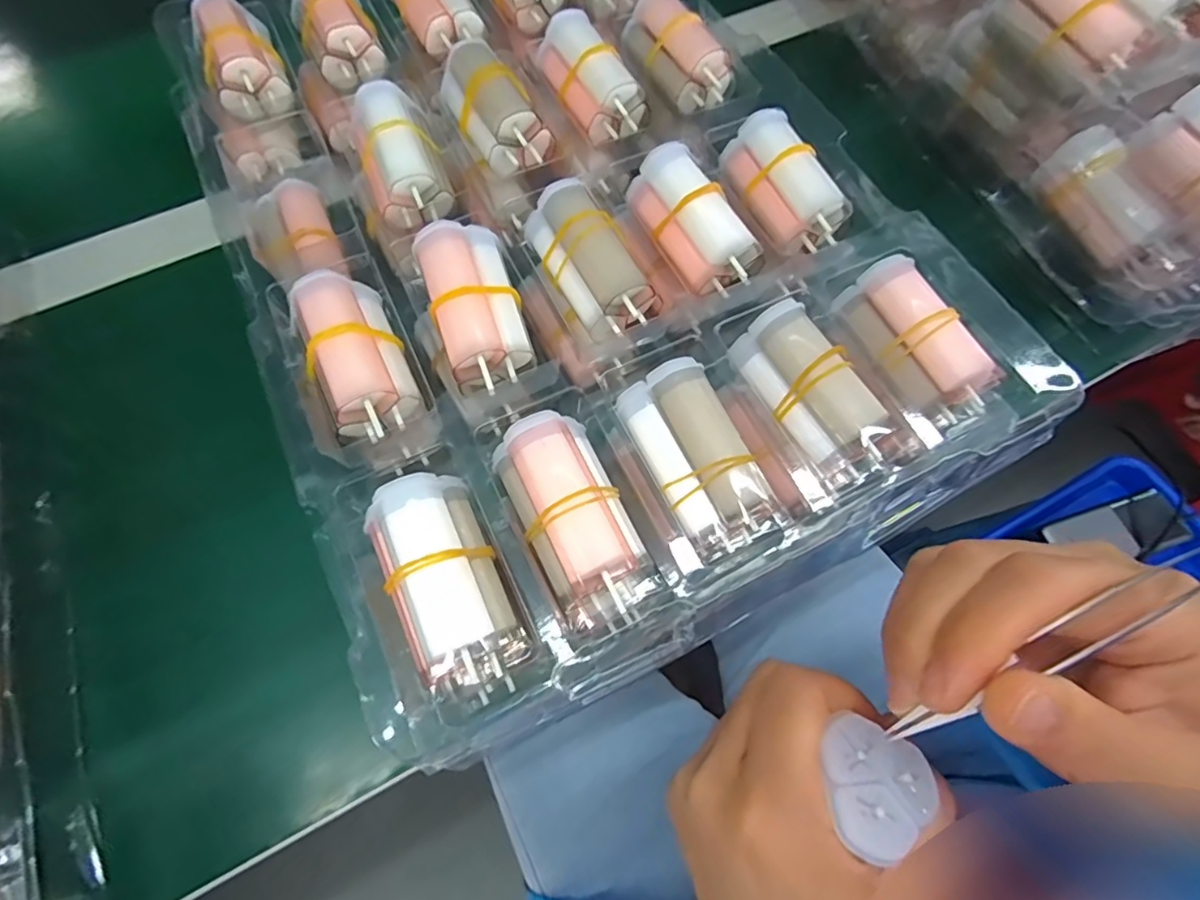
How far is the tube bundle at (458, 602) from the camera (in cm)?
19.0
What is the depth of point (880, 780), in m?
0.160
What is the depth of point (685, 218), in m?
0.240
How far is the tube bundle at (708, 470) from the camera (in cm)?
21.3
